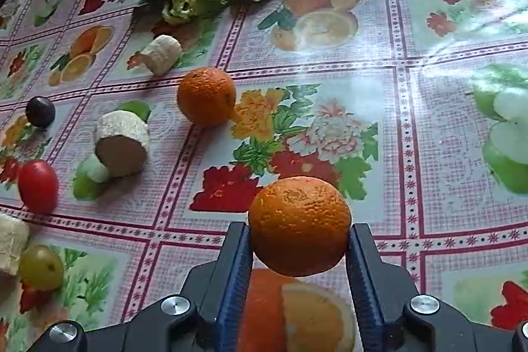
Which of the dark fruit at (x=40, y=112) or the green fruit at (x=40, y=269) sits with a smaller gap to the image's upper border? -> The dark fruit
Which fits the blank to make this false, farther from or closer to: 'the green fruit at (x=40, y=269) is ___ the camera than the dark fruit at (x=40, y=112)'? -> Farther from
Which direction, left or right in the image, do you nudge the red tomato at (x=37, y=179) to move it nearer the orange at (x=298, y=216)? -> Right
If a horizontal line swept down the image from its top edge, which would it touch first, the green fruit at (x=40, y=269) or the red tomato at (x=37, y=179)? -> The red tomato
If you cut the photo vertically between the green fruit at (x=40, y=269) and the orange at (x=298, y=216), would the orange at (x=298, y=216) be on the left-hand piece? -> No
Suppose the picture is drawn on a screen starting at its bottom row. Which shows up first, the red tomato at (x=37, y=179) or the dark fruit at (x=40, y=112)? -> The red tomato
